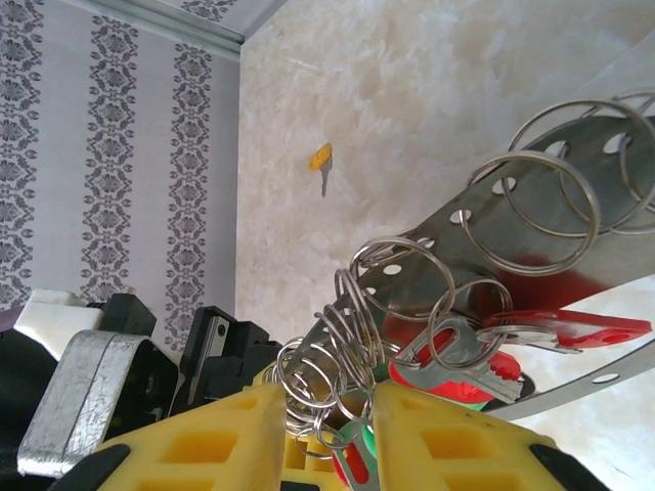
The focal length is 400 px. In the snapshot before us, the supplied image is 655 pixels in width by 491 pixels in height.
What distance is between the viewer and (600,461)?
0.267m

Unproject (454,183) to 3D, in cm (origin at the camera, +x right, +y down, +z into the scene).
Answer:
(11.6, -6.0, 36.7)

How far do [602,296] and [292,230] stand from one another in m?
0.398

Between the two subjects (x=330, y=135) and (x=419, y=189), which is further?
(x=330, y=135)

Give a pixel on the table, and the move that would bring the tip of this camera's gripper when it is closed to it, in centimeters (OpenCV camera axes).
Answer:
[409,92], offset (8.4, -19.8, 32.1)

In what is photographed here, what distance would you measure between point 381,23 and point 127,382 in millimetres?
456

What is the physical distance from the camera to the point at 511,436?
65 mm

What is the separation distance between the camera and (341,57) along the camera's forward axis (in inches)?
19.93

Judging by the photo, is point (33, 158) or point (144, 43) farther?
point (144, 43)

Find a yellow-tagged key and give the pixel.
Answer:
[322, 158]

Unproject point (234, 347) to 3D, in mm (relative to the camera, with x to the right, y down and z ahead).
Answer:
(-49, 51, 211)

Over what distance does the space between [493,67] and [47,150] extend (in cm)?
63.7

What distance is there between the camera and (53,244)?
2.025 ft

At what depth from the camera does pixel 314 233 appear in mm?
540

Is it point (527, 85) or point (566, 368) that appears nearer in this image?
point (566, 368)

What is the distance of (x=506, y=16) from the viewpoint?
0.332 meters

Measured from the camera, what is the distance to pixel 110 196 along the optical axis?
2.190 feet

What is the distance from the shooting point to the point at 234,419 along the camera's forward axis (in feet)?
0.236

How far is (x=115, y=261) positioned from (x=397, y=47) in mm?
547
